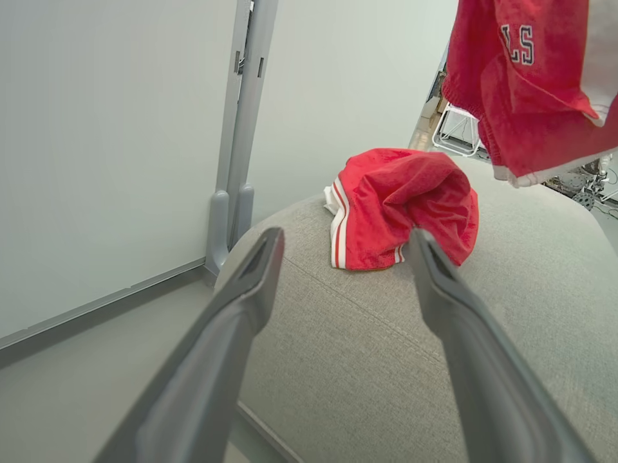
Is the seat seen at (560,317) nearer the camera than the spot at pixel (115,291) is? Write 1 for yes and 0 for no. 1
How far does the pale wall panel seen at (53,160) lie from the point of view of this shot? Round it. Don't use digits. forty centimetres
Tell me if the spot at pixel (76,252) is nearer to the camera than 23 centimetres. Write 1 for yes and 0 for no. 0
What's the as-the-crow-flies distance from the spot at pixel (522,275) to the seat seen at (560,317)? Round it. Don't use digits. seven centimetres
